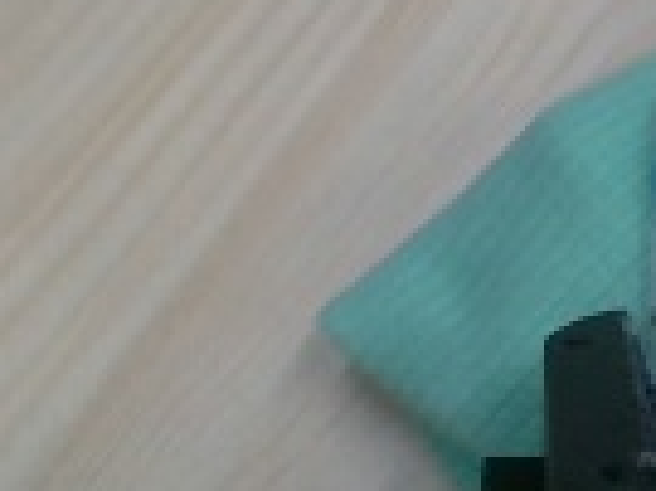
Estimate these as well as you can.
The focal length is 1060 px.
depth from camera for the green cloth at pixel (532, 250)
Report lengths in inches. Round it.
Approximately 5 in.
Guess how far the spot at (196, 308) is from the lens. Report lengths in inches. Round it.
Roughly 6 in.
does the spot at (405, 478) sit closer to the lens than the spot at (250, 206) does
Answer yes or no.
yes
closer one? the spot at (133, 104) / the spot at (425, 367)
It looks like the spot at (425, 367) is nearer.
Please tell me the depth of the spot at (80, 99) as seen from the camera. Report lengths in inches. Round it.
Roughly 7 in.
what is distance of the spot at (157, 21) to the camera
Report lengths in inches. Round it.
About 7 in.
